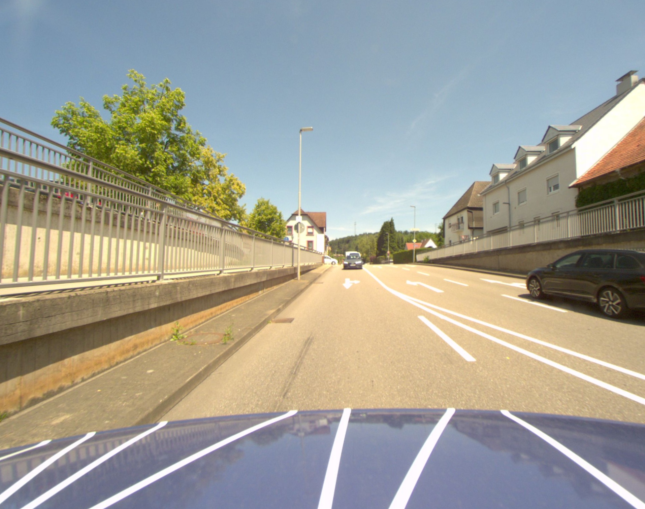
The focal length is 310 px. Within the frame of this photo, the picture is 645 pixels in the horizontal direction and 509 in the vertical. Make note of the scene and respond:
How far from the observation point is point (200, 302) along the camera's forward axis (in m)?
6.08

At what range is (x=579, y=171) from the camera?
65.5 feet

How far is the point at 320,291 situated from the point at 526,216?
22.5 m

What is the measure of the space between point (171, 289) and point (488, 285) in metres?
12.5

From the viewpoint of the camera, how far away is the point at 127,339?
4299 millimetres

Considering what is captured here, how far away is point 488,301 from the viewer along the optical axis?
928 centimetres

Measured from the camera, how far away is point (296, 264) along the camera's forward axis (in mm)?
18097

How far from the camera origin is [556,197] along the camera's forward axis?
2209cm

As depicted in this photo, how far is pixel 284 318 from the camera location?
8182 mm

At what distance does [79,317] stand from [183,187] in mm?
17109

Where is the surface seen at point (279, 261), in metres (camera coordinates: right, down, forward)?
(-1.85, 0.33, 13.62)

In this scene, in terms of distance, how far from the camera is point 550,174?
22.8m

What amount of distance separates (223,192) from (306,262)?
10305 millimetres

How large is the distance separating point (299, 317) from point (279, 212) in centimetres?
3591

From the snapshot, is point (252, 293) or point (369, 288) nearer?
point (252, 293)

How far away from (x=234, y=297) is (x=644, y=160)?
71.1 feet

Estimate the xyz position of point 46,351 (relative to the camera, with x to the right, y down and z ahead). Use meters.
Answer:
(-2.58, 0.91, 3.11)

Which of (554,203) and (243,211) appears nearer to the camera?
(554,203)

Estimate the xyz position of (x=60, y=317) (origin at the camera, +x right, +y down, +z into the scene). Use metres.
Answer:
(-2.57, 0.62, 3.25)

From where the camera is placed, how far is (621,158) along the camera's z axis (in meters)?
17.6

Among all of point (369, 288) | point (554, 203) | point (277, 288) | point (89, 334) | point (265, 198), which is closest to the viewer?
point (89, 334)

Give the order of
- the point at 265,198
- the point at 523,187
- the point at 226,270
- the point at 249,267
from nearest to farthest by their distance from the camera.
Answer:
the point at 226,270
the point at 249,267
the point at 523,187
the point at 265,198
